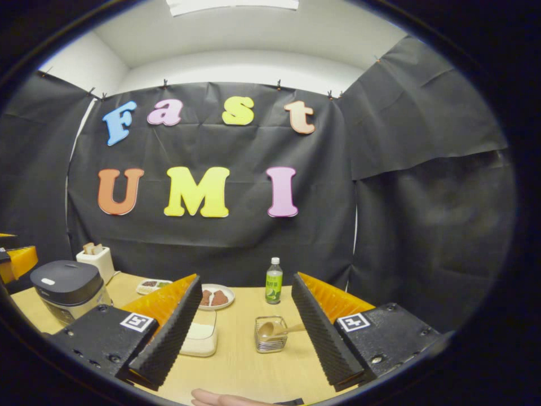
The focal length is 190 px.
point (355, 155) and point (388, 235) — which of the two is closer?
point (388, 235)

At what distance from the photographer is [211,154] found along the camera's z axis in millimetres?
965

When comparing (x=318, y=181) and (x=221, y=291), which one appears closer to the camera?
(x=221, y=291)

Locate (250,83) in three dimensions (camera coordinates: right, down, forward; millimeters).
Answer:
(-106, -1002, 1062)

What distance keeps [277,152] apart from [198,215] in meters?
0.620

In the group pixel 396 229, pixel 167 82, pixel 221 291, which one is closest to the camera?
pixel 221 291

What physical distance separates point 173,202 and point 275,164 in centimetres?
63.0

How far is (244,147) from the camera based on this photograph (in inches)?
40.49

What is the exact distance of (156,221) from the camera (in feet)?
2.730

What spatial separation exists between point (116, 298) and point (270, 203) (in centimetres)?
94.7

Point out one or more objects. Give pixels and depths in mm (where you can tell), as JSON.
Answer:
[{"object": "rice cooker", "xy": [67, 287]}, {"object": "chopstick holder", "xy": [271, 334], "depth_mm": 345}]

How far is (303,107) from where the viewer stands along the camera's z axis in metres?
1.133

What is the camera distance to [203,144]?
952 millimetres

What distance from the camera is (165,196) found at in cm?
86.5

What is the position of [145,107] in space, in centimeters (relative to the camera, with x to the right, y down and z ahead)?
(-78.5, -73.4, 82.5)

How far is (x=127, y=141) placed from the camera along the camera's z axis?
785mm

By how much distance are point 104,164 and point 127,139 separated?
0.747 ft

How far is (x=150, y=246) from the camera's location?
2.635 feet
